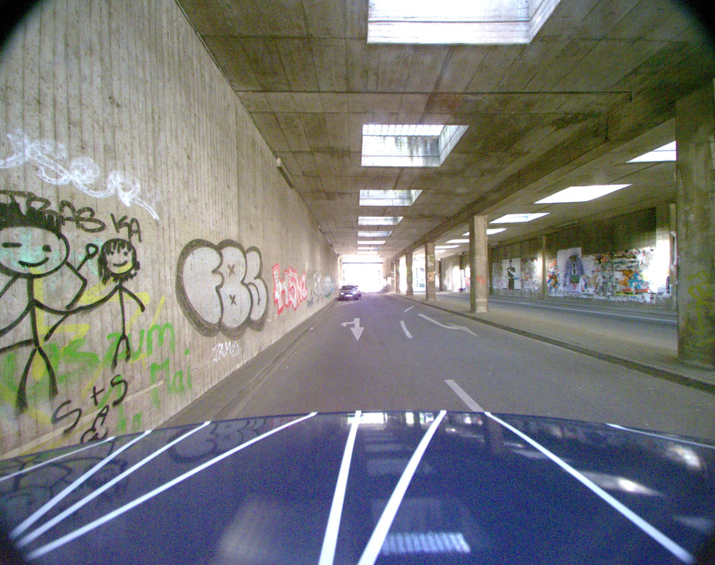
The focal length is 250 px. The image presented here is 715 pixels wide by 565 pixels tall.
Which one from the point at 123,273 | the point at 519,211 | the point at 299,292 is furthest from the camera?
the point at 519,211

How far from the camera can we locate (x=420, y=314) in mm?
12312

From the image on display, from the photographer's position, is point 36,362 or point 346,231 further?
point 346,231

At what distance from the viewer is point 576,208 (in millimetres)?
11906

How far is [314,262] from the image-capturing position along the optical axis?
13.0m

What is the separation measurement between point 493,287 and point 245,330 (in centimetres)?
2516

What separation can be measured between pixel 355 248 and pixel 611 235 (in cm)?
1786

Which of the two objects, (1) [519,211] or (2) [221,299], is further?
(1) [519,211]

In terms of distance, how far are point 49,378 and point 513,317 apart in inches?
491

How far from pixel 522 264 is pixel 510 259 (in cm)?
160

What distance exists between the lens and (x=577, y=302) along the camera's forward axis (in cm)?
1522

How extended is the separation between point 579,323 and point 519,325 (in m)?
2.62

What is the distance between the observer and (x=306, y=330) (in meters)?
8.77

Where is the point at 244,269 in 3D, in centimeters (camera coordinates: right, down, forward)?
(-219, -31, 482)

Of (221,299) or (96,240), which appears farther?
(221,299)

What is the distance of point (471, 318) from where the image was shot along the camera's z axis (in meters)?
9.92

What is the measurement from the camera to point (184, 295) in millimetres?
3111

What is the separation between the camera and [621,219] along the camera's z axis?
41.3 ft

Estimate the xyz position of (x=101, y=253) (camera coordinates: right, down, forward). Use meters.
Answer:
(-2.16, -0.26, 2.11)

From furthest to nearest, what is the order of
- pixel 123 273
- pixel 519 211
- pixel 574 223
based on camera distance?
1. pixel 574 223
2. pixel 519 211
3. pixel 123 273

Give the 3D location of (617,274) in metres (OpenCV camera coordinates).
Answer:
(13.25, -0.56, 12.85)

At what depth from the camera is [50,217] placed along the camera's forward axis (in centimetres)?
178

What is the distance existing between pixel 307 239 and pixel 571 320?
11.1 metres
